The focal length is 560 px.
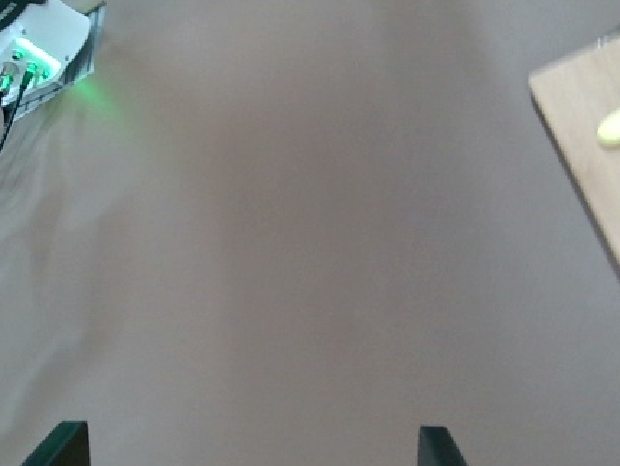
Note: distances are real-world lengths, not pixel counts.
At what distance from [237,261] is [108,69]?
0.516m

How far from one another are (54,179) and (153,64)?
0.233 metres

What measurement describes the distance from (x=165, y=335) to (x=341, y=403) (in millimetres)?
221

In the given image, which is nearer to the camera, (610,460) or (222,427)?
(610,460)

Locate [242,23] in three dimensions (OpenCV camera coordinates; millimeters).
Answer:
(-94, -291, 773)

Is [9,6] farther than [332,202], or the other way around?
[9,6]

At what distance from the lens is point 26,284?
74.8 centimetres

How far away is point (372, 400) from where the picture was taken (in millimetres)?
442

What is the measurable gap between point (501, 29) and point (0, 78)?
33.31 inches

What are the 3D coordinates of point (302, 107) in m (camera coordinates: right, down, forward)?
(-0.009, -0.143, 0.636)

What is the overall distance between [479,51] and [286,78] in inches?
9.13

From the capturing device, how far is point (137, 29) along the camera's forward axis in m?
0.925

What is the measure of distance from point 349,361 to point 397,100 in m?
0.269

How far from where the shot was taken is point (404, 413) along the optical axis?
42.5 cm

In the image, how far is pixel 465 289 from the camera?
44.6cm

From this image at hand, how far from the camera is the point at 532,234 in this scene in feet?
1.441

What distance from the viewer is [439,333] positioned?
44.0 centimetres

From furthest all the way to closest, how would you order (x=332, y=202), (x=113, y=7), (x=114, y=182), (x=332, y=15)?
(x=113, y=7) → (x=114, y=182) → (x=332, y=15) → (x=332, y=202)

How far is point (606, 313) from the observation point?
38.8 centimetres

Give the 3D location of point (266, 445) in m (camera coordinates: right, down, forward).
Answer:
(-0.037, 0.179, 0.469)

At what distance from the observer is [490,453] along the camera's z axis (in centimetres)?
38.4

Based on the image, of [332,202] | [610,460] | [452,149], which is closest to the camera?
[610,460]

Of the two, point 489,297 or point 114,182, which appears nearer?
point 489,297
